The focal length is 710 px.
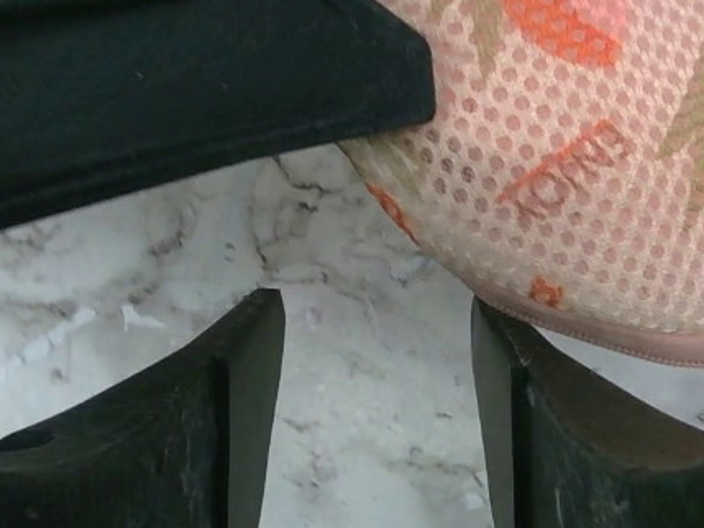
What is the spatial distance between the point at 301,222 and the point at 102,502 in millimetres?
179

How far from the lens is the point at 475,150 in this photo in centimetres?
10.3

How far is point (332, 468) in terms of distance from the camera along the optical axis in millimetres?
236

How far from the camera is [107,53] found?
88 millimetres

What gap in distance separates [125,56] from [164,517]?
54 mm

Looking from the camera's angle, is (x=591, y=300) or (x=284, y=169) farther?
(x=284, y=169)

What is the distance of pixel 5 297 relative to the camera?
278mm

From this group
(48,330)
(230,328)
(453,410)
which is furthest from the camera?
(48,330)

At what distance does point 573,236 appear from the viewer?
103 millimetres

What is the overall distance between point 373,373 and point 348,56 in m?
0.15

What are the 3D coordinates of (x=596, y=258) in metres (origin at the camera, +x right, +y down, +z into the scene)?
(0.036, -0.001, 0.104)

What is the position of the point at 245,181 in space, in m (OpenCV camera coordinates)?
(-0.036, -0.028, 0.244)

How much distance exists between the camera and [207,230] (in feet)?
0.82

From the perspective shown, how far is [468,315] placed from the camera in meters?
0.22

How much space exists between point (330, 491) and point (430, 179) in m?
0.16

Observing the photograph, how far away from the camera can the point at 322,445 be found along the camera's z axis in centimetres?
23.7

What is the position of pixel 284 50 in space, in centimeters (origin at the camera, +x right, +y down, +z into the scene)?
(-0.9, -2.9, 9.5)

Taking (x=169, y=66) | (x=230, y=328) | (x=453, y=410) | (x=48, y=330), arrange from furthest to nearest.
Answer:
(x=48, y=330)
(x=453, y=410)
(x=230, y=328)
(x=169, y=66)

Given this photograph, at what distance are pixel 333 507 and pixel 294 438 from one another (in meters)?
0.03

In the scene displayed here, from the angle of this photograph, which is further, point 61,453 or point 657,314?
point 657,314

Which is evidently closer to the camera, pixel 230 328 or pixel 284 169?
pixel 230 328

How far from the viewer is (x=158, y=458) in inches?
2.96

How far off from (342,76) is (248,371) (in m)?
0.05
